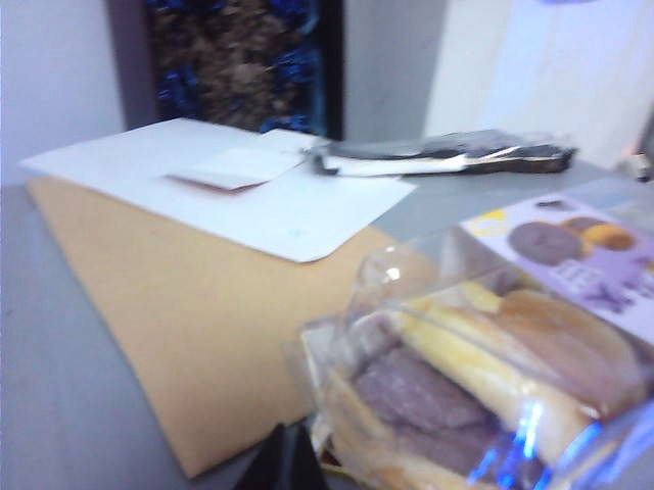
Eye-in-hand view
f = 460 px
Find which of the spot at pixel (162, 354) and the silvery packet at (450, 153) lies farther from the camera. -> the silvery packet at (450, 153)
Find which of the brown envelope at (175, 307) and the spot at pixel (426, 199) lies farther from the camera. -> the spot at pixel (426, 199)
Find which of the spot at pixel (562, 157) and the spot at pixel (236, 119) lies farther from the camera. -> the spot at pixel (236, 119)
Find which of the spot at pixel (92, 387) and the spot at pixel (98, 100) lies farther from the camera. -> the spot at pixel (98, 100)
